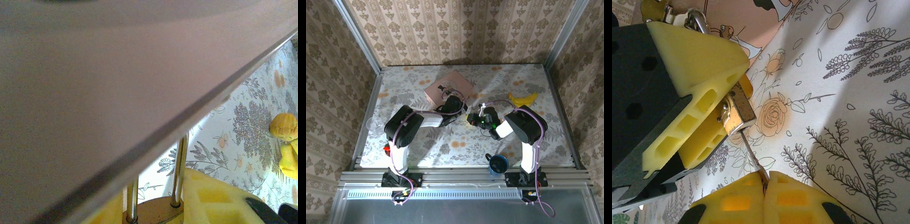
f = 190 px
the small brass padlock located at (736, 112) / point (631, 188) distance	51 mm.
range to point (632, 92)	61 mm.
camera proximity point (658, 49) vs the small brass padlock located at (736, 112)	Point (658, 49).
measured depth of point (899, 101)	67 mm.
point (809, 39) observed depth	110 mm.
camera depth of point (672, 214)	238 mm.
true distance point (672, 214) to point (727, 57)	244 mm.
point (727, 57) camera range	79 mm.
